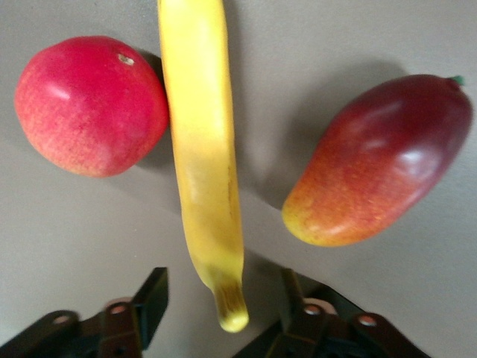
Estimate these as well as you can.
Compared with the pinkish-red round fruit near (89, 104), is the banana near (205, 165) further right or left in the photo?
right
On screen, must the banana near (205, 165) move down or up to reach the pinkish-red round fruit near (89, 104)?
up
